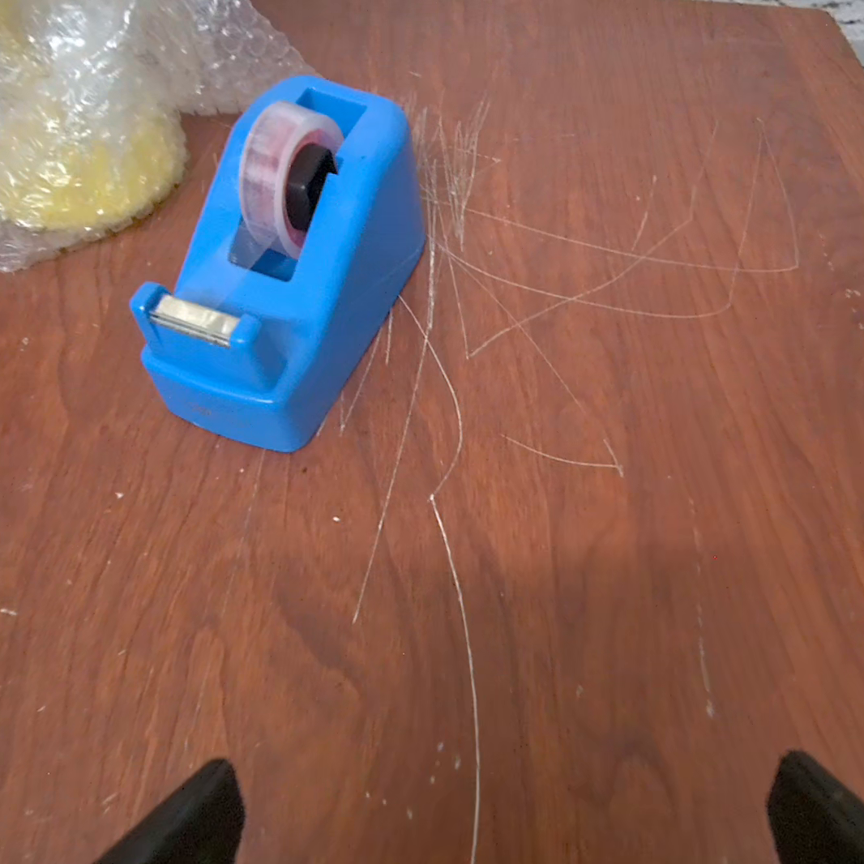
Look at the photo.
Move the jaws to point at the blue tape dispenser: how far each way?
0.070 meters left, 0.073 meters up
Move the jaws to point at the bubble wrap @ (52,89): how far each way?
0.156 meters left, 0.115 meters up
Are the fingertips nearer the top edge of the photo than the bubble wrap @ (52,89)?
no
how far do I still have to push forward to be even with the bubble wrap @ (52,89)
approx. 0.147 meters
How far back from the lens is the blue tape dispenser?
approx. 0.168 meters
